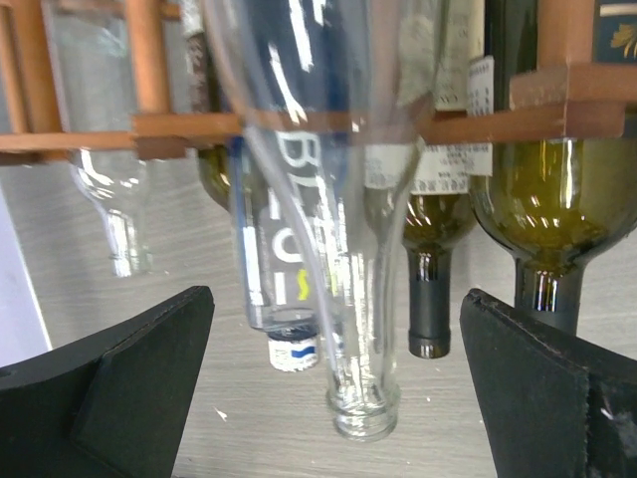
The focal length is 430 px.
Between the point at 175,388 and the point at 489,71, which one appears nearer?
the point at 175,388

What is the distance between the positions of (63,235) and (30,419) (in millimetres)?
635

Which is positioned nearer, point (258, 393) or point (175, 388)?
point (175, 388)

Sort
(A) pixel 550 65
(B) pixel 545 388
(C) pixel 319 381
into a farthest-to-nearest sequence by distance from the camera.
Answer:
(C) pixel 319 381 > (A) pixel 550 65 > (B) pixel 545 388

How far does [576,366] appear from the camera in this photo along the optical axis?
0.075 meters

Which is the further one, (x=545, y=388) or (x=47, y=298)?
(x=47, y=298)

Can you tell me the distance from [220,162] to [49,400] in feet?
0.890

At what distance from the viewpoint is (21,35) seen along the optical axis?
31.8 centimetres

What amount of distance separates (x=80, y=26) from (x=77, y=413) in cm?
32.0

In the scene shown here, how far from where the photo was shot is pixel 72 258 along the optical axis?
618mm

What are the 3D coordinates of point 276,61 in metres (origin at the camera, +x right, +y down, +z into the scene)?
(-0.013, -0.055, 0.134)

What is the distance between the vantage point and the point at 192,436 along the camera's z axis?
57.2 centimetres

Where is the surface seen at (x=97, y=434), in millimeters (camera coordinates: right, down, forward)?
(-42, 37, 83)

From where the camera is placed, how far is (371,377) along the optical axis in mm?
172

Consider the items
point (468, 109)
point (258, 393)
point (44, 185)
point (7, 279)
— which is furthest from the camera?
point (7, 279)

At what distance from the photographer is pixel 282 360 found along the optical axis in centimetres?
26.7

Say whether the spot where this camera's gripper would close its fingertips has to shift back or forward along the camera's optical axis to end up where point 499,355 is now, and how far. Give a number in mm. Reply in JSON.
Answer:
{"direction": "back", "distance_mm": 39}

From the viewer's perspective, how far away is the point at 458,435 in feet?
1.290

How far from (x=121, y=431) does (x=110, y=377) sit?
0.044 ft

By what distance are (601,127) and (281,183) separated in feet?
0.324

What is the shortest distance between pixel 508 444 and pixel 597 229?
4.03 inches

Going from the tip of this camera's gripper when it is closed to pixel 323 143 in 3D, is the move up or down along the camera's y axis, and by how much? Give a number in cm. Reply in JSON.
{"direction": "up", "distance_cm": 5.1}

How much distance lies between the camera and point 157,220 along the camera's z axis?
1.717 feet

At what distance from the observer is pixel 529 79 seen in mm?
110

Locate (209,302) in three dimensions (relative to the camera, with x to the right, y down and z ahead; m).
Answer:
(-0.037, 0.022, 0.151)

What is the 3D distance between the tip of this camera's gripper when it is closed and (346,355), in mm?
36

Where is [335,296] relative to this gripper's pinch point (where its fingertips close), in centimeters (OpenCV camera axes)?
(0.2, 0.2, 1.7)
